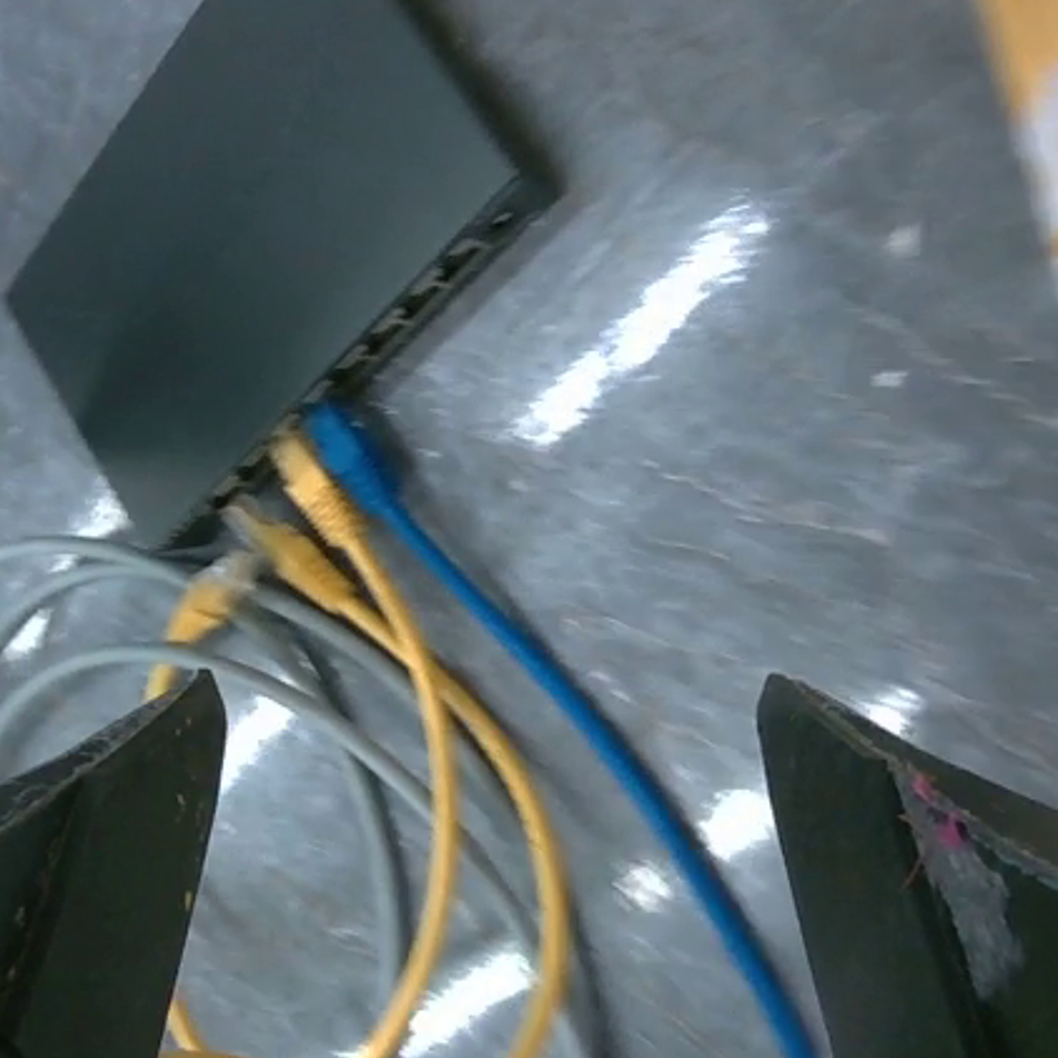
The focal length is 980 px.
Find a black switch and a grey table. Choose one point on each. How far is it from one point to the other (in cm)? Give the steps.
Black switch: pixel (246, 206), depth ≈ 25.9 cm
Grey table: pixel (836, 470), depth ≈ 22.1 cm
Offset across the image ≈ 16.1 cm
Depth offset = 25.9 - 22.1 = 3.8 cm
Total distance = √(offset across the image² + depth offset²) = √(16.1² + 3.8²) = 16.5 cm
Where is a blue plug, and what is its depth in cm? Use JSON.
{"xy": [339, 445], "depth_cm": 26.7}
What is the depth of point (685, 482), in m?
0.238
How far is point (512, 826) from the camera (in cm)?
27.5
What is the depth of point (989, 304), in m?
0.202
